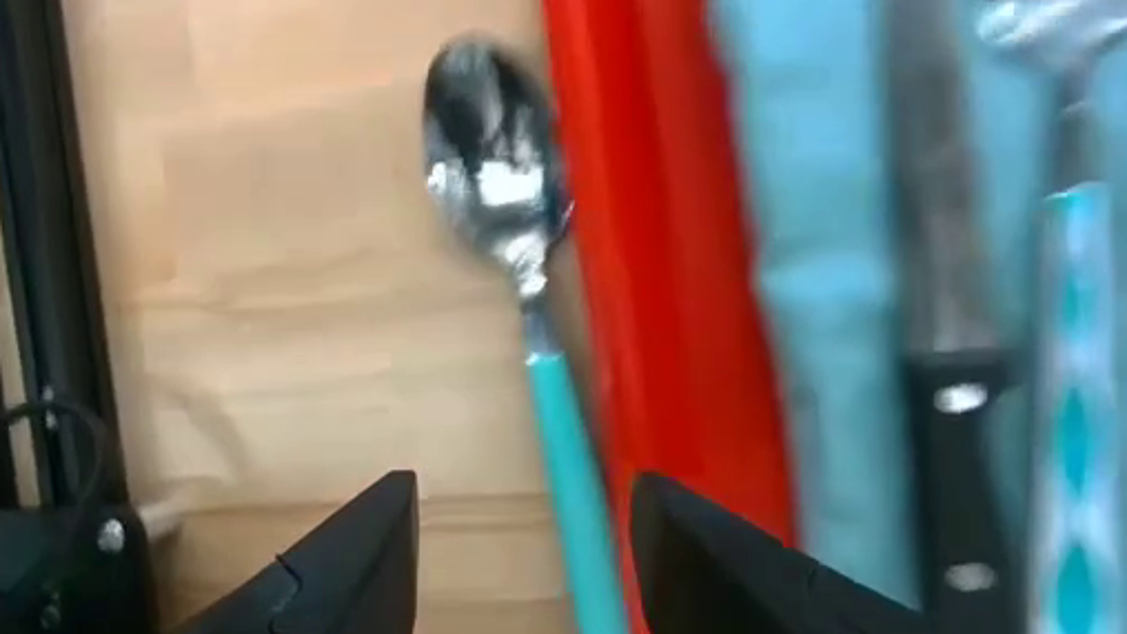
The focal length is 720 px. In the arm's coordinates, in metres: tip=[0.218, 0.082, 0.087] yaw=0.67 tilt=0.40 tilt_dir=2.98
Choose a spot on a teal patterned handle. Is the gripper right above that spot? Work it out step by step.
Teal patterned handle: at (1072, 402)
Where the gripper would land: (598, 438)
Error right in the picture ~ 0.105 m
Error up in the picture ~ 0.012 m
Picture right, in the arm's axes = (cos(yaw), sin(yaw)) = (cos(0.67), sin(0.67)) = (0.784, 0.621)
Picture up, in the arm's axes = (-sin(yaw), cos(yaw)) = (-0.621, 0.784)
Move = error right * picture right + error up * picture up = 0.105 * (0.784, 0.621) + 0.012 * (-0.621, 0.784) = (0.075, 0.075) m
Goal = tip + move = (0.218, 0.082) + (0.075, 0.075) = (0.293, 0.157) m
Distance to move = sqrt(0.075**2 + 0.075**2) = 0.106 m
Lined up (within 0.02 m)? 0.106 >= 0.02, so no
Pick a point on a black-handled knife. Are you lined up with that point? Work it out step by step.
Black-handled knife: at (941, 380)
Where the gripper would land: (598, 438)
Error right in the picture ~ 0.078 m
Error up in the picture ~ 0.017 m
Picture right, in the arm's axes = (cos(yaw), sin(yaw)) = (cos(0.67), sin(0.67)) = (0.784, 0.621)
Picture up, in the arm's axes = (-sin(yaw), cos(yaw)) = (-0.621, 0.784)
Move = error right * picture right + error up * picture up = 0.078 * (0.784, 0.621) + 0.017 * (-0.621, 0.784) = (0.051, 0.062) m
Goal = tip + move = (0.218, 0.082) + (0.051, 0.062) = (0.269, 0.144) m
Distance to move = sqrt(0.051**2 + 0.062**2) = 0.080 m
Lined up (within 0.02 m)? 0.080 >= 0.02, so no
